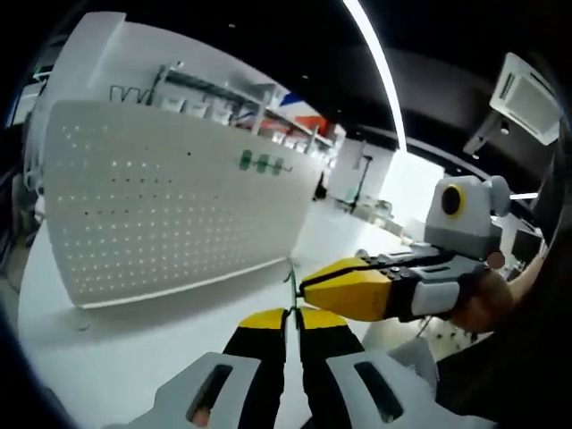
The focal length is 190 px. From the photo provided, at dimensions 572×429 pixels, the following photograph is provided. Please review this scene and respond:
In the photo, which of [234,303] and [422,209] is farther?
[422,209]

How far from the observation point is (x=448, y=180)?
0.382 ft

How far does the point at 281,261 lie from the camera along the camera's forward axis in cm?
66.7

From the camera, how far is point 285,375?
10.18 inches

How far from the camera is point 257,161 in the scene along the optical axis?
402 mm

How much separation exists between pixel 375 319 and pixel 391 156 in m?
5.77

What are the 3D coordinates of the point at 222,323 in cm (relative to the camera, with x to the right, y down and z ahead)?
(-13.7, 21.8, 33.8)

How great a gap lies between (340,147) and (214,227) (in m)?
5.16

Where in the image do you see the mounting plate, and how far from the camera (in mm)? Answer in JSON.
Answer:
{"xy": [170, 210], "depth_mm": 291}

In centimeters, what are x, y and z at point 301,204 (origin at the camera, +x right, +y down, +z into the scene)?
(4.3, -4.7, 62.0)

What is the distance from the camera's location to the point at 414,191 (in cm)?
438.1

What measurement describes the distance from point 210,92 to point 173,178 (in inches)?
105.70

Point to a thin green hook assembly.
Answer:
[291,284]

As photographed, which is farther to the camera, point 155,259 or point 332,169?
point 332,169

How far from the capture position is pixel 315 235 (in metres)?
1.05

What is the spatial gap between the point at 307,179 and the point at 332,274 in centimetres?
49.5

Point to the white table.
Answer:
(107, 349)

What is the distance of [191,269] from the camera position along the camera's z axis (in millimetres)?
380

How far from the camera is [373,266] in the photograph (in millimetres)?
116

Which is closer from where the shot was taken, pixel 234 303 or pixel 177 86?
pixel 234 303
